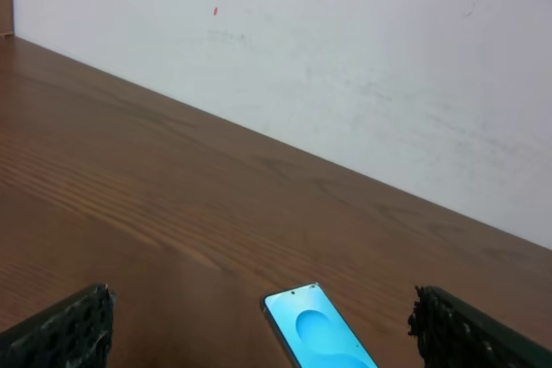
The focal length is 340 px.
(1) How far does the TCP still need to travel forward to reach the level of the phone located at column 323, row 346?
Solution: 4.7 inches
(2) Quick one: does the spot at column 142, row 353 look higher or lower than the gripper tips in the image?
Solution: Lower
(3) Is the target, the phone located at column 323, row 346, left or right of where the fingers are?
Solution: Right
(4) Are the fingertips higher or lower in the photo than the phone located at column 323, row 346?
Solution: Higher
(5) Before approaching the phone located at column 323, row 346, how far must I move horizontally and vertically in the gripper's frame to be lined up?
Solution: 2.0 inches right, then 6.6 inches down
